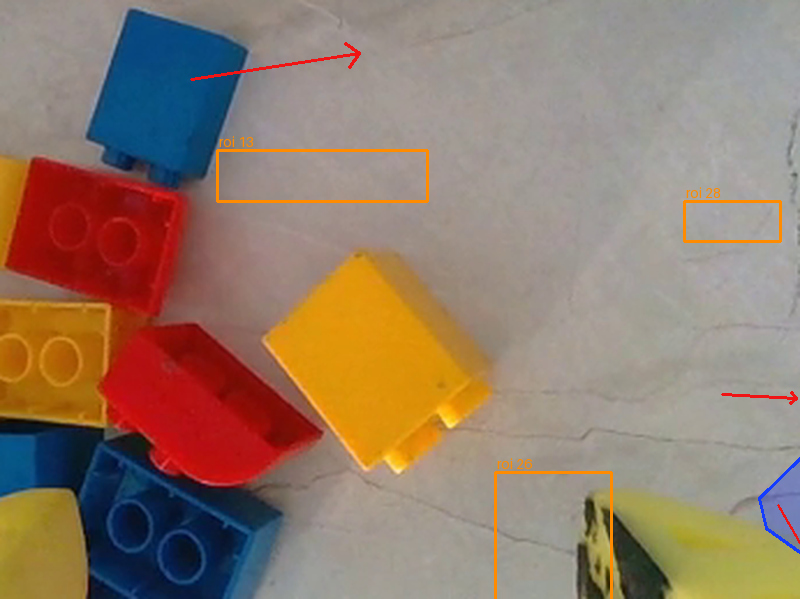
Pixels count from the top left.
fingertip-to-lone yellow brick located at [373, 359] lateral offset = 0.011m right
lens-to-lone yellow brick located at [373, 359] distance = 0.201m
